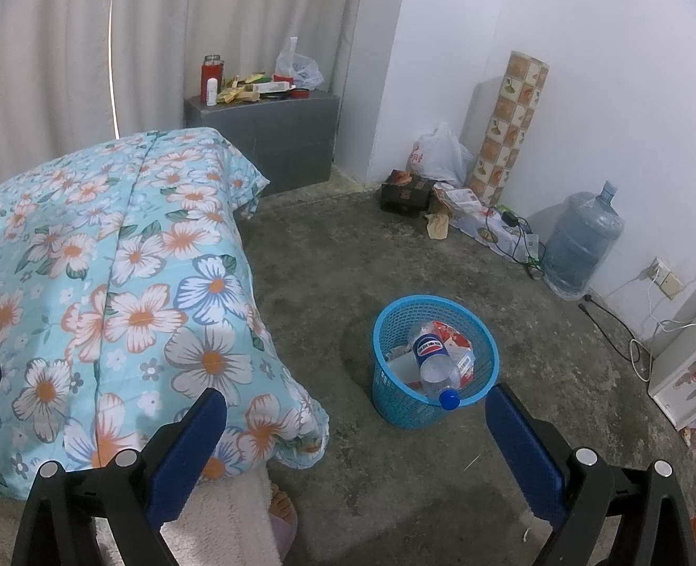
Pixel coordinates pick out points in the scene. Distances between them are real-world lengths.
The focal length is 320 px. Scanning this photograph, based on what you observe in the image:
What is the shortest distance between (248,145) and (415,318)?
0.852 meters

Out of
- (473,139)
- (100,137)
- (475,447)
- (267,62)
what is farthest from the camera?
(473,139)

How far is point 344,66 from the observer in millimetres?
1228

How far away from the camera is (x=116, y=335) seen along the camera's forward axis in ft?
0.636

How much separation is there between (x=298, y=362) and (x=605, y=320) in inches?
48.18

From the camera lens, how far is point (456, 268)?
109.5cm

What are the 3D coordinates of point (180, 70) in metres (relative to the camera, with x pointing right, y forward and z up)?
(-0.609, 0.874, 0.785)

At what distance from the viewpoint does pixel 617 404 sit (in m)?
0.735

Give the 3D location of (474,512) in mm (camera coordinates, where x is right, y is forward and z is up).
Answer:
(272, 525, -489)

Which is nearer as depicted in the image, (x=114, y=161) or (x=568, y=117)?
(x=114, y=161)

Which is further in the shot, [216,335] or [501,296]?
[501,296]

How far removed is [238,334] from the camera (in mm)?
225

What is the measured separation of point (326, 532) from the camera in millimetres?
482

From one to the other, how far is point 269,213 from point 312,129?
1.236ft

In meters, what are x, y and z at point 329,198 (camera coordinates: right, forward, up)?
(-0.076, 1.316, 0.354)

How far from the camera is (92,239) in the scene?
253 mm

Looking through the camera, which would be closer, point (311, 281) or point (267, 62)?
point (311, 281)

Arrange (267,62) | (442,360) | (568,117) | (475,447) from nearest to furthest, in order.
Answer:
(442,360) → (475,447) → (568,117) → (267,62)

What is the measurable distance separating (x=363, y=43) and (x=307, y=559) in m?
1.656

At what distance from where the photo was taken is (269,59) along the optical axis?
1142 millimetres

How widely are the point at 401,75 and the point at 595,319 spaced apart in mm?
1248

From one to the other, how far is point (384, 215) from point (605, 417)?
3.615 feet

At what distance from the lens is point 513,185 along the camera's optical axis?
1337mm
